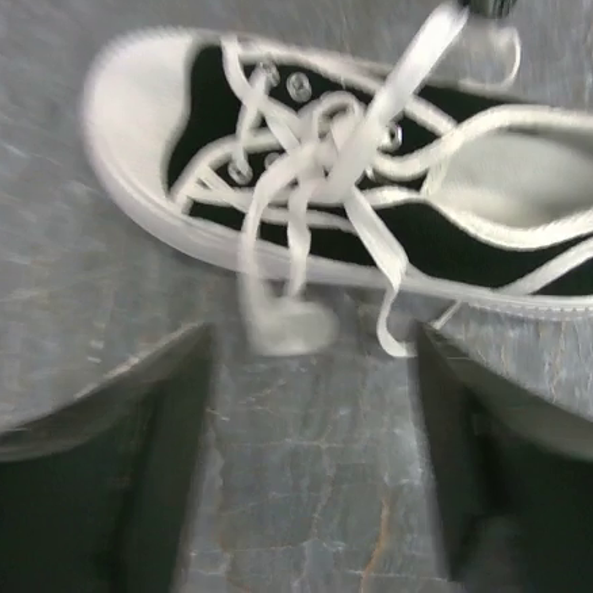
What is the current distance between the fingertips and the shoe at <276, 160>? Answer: 0.08 m
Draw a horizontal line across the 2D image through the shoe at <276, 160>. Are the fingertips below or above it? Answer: below
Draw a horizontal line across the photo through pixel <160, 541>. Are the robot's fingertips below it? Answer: no
